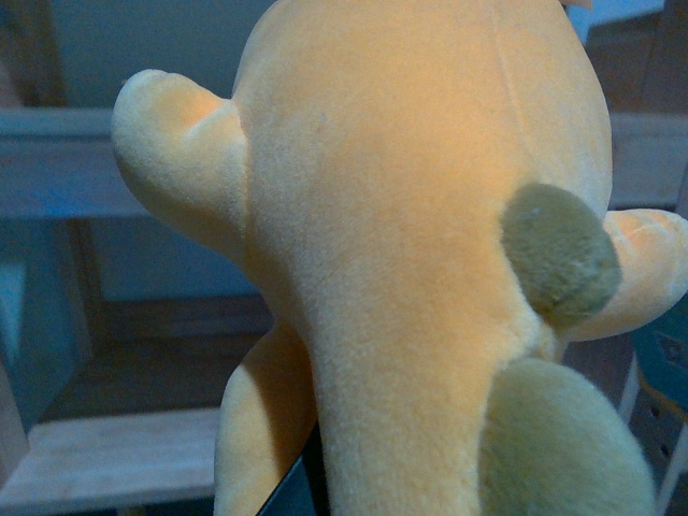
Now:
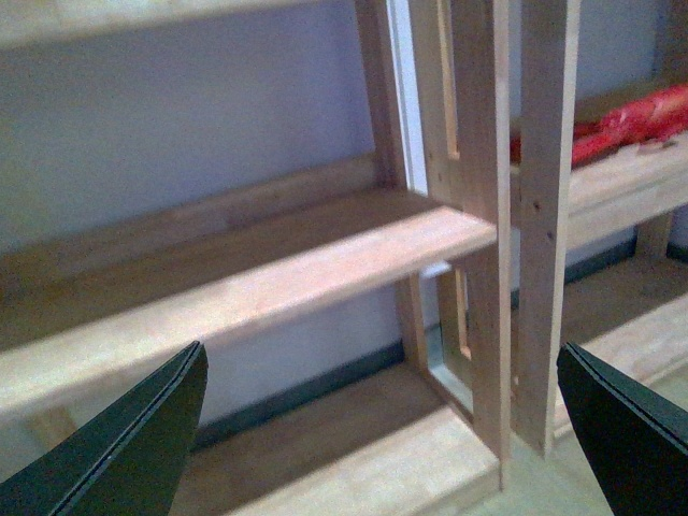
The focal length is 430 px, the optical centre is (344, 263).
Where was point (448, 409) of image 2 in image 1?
out of view
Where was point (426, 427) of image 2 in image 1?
out of view
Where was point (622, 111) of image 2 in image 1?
out of view
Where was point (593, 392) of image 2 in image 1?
on the gripper
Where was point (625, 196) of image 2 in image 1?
out of view
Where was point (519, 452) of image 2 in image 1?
out of view
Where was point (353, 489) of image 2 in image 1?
out of view
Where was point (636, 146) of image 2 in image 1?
out of view
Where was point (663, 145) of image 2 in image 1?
out of view
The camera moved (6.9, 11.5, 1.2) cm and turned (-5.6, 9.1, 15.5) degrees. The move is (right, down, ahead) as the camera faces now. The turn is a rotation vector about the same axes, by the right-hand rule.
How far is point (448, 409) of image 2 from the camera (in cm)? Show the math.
Match in image 1: out of view, so can't triangulate
Depth ≈ 76.4 cm
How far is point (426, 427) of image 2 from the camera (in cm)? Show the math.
Match in image 1: out of view, so can't triangulate
Depth ≈ 74.3 cm
